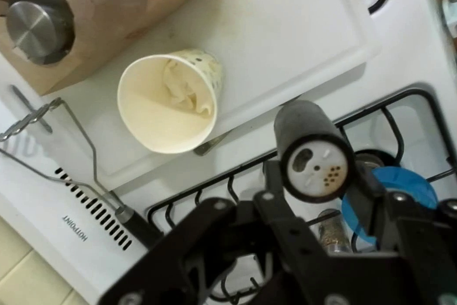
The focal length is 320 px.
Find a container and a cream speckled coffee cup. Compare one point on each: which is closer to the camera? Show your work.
Container: pixel (304, 116), depth ≈ 17.8 cm
Cream speckled coffee cup: pixel (152, 126), depth ≈ 30.4 cm
Depths: 17.8 < 30.4
Answer: container
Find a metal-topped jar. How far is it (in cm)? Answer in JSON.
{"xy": [39, 30], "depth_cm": 27.3}
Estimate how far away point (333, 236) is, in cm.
46.4
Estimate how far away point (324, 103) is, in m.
0.406
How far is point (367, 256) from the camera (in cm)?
9.5
